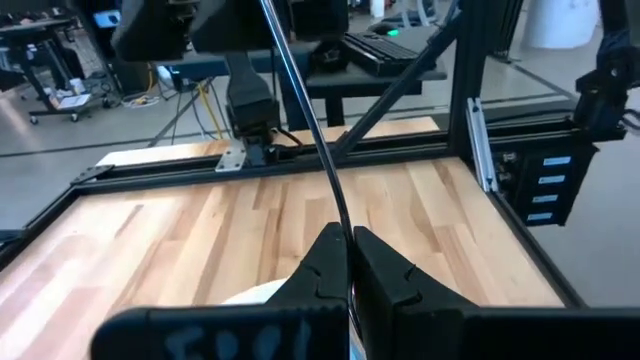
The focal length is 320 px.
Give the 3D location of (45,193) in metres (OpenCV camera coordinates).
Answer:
(-2.132, 0.074, 2.468)

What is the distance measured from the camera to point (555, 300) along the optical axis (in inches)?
13.35

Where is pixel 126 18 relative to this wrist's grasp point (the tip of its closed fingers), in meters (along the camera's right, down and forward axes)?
(-0.121, -0.113, 0.073)

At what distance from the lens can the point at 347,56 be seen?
0.922m

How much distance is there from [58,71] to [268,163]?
5.093m

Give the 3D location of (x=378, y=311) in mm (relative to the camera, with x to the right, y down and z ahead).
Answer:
(12, 28, 71)

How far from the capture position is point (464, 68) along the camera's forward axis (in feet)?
1.690

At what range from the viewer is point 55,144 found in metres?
3.308

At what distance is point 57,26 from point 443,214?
17.672 feet

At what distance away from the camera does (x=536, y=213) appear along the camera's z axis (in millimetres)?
662

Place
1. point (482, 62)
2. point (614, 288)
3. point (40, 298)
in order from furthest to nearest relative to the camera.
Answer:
point (614, 288)
point (482, 62)
point (40, 298)

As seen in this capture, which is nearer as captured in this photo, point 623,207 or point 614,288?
point 614,288

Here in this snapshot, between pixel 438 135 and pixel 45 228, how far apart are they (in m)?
0.722

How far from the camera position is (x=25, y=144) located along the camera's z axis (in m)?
3.391

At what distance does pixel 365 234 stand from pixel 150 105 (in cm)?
462.7

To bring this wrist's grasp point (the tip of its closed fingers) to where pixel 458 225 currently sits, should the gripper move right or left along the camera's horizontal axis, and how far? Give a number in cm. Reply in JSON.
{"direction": "right", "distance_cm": 17.8}

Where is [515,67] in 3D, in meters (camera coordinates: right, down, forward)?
(2.165, -1.305, 3.604)

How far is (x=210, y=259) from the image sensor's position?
446 millimetres

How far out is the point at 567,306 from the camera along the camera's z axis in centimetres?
33.2

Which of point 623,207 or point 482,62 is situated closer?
point 482,62

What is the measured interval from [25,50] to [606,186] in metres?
5.890

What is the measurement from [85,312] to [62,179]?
2902 millimetres

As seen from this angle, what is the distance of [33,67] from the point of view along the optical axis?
13.962 ft

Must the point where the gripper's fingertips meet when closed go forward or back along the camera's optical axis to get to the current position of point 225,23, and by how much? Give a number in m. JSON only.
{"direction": "forward", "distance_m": 0.067}

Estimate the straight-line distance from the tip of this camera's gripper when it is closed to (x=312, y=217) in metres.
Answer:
0.389

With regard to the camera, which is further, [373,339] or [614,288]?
[614,288]

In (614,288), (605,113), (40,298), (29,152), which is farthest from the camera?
(29,152)
